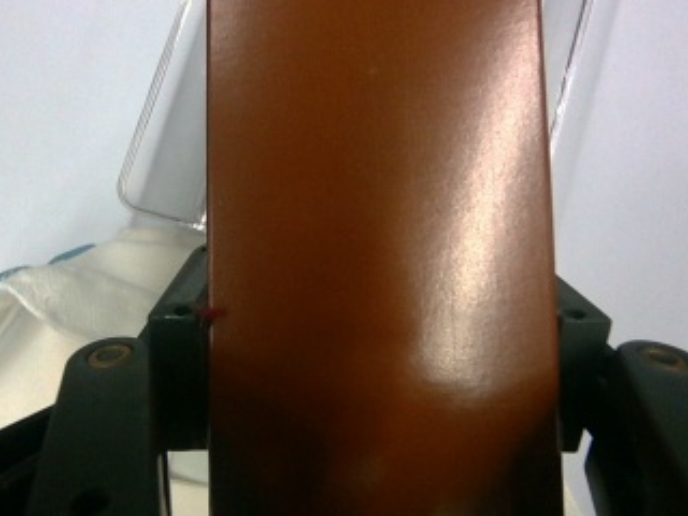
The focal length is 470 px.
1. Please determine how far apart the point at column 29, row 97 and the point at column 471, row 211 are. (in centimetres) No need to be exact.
The estimated distance from the point at column 471, row 211 to the point at column 29, row 97 is 30cm.
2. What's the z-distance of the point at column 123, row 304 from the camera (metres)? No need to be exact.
The point at column 123, row 304 sits 0.15m from the camera.
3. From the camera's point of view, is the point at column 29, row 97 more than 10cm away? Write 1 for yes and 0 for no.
1
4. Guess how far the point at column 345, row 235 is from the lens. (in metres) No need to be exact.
Looking through the camera, the point at column 345, row 235 is about 0.08m away.
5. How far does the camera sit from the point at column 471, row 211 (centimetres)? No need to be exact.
The point at column 471, row 211 sits 8cm from the camera.
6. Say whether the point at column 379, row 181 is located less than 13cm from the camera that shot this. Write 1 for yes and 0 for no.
1
